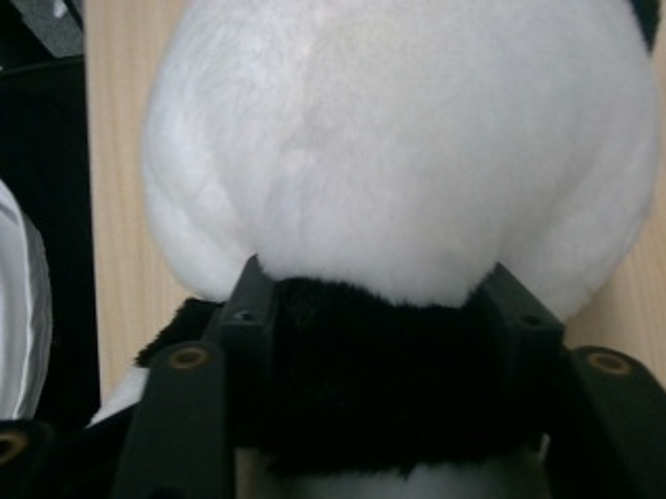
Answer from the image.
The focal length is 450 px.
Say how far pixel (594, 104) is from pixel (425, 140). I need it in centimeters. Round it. 4 cm
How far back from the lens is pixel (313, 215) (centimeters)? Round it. 8 cm
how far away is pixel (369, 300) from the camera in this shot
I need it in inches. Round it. 3 in
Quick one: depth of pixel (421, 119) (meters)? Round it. 0.08 m
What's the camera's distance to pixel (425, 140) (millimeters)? 79 mm
